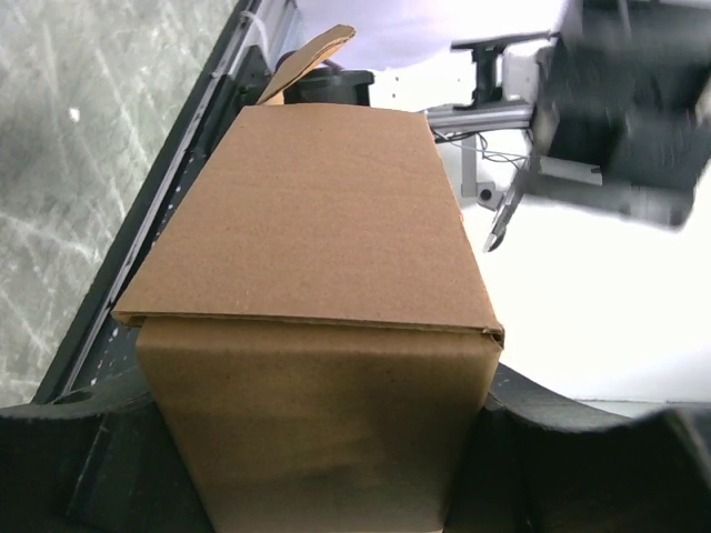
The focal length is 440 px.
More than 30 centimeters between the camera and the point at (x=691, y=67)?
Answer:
no
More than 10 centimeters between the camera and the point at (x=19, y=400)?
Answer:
yes
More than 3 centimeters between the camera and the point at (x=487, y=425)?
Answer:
yes
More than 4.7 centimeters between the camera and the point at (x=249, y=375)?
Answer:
yes
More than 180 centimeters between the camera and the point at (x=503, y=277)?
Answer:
no
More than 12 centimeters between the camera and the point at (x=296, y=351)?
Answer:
no
